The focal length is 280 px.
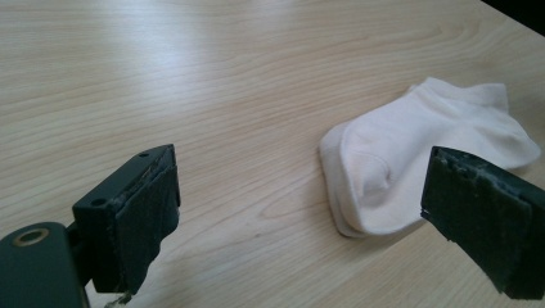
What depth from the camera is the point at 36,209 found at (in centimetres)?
12.3

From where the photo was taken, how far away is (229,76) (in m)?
0.207

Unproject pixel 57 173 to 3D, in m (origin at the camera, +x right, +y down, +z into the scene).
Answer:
(-0.105, 0.010, 0.135)

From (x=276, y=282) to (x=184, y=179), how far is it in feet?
0.229

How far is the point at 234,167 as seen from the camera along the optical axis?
0.159 m

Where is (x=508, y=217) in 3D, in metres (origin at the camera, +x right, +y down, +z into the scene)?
(0.055, 0.015, 0.064)

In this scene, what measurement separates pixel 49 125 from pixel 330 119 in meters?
0.171

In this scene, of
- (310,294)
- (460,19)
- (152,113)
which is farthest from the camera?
(460,19)

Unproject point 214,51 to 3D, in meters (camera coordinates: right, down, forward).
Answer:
(-0.047, -0.082, 0.223)

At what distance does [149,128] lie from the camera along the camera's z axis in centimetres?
16.3

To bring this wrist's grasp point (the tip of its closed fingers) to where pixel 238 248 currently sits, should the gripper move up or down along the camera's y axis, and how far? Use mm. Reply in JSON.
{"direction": "down", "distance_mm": 37}

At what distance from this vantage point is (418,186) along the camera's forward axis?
16.6 cm

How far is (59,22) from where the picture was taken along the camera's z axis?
0.206 metres

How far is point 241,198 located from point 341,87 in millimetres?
134

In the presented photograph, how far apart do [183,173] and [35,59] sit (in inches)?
5.10

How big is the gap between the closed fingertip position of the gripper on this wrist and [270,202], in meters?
0.042

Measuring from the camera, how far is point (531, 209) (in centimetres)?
5.9

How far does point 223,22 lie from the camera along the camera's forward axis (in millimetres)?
253

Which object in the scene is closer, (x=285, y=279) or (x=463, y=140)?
(x=285, y=279)

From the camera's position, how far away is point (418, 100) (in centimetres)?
21.7

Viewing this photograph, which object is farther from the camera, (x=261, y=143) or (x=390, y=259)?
(x=261, y=143)

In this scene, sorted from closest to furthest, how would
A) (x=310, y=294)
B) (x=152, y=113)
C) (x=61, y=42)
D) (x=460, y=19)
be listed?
(x=310, y=294), (x=152, y=113), (x=61, y=42), (x=460, y=19)

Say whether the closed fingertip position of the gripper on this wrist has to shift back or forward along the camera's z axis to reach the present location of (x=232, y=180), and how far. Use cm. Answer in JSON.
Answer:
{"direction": "forward", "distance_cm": 4.0}

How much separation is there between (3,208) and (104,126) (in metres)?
0.058

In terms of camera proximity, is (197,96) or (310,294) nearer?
(310,294)

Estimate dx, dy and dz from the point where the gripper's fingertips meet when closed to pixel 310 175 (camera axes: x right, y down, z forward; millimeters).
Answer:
(13, 5, 53)

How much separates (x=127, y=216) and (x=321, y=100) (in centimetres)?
17.2
